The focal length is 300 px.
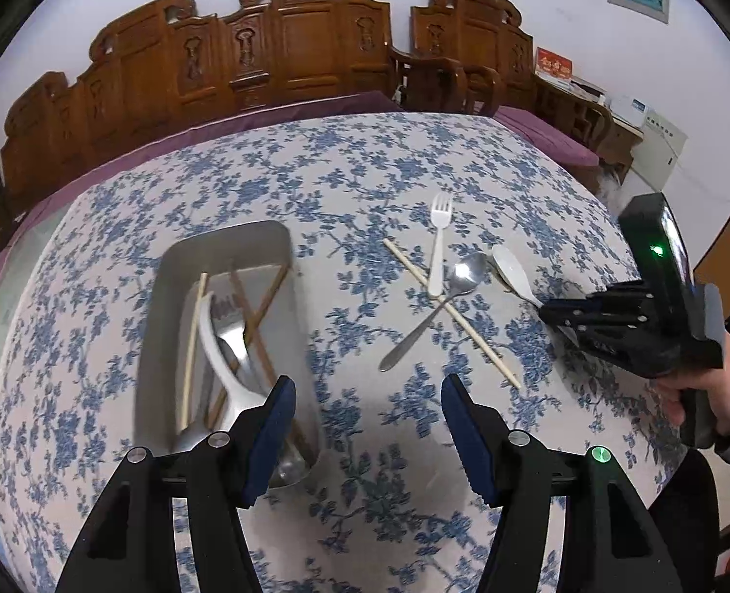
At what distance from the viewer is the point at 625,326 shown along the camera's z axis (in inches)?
5.81

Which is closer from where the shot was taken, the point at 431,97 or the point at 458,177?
the point at 458,177

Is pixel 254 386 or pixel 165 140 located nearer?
pixel 254 386

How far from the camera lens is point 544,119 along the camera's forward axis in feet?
3.711

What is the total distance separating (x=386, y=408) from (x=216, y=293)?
7.37 inches

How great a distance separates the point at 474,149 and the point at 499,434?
1.776 feet

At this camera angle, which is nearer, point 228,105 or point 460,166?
point 460,166

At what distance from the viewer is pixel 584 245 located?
13.02 inches

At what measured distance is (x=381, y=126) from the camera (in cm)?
53.0

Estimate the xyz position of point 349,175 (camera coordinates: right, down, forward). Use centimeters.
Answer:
(-2.2, -17.0, 39.6)

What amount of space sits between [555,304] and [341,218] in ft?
0.799

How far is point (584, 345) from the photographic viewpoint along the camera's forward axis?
6.95 inches

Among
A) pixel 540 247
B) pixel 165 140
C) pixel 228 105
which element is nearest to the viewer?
pixel 540 247

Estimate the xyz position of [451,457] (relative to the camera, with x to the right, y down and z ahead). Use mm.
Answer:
(60, 112, 180)

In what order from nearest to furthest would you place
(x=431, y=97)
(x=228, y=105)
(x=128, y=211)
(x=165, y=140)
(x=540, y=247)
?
(x=540, y=247), (x=128, y=211), (x=431, y=97), (x=165, y=140), (x=228, y=105)

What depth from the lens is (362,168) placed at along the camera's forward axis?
16.17 inches

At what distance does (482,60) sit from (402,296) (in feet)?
4.848

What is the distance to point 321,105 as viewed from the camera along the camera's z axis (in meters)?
0.948

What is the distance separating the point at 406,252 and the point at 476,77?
84.4 cm

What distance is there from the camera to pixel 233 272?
0.895ft

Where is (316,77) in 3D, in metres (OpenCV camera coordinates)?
(-0.201, -0.890, 0.965)

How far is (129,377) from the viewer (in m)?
0.203

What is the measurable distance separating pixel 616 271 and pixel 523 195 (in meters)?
0.182
